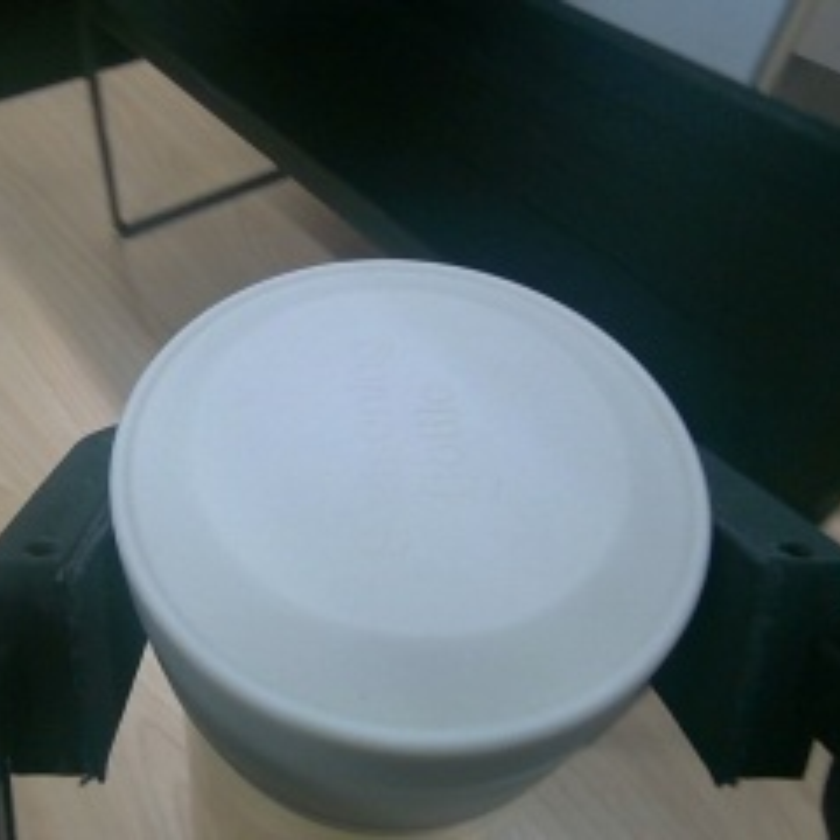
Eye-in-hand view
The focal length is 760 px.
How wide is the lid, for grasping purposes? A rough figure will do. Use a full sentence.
The lid has a width of 0.06 m.
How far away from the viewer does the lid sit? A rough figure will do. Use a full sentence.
In camera coordinates, the lid has a depth of 0.08 m.
